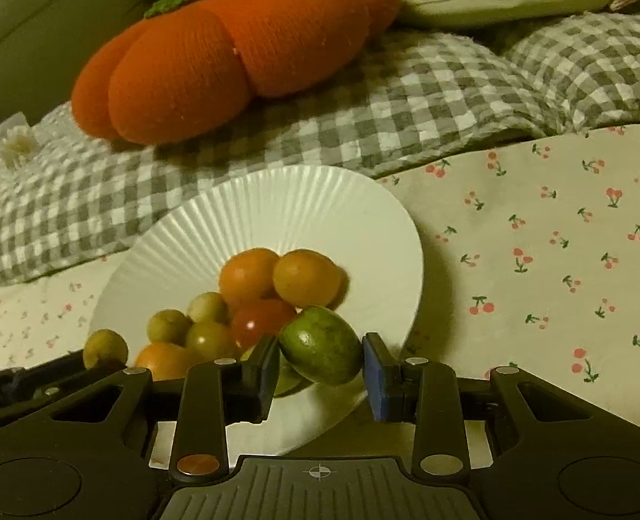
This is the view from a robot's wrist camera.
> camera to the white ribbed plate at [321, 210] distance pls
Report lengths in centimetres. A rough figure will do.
27 cm
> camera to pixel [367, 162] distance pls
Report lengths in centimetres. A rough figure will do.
30 cm
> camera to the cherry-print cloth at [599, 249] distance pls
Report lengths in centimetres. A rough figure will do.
21 cm
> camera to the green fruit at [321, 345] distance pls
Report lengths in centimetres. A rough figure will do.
13 cm
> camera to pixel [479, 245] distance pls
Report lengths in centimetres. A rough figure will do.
24 cm
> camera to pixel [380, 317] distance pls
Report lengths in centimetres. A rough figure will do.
20 cm
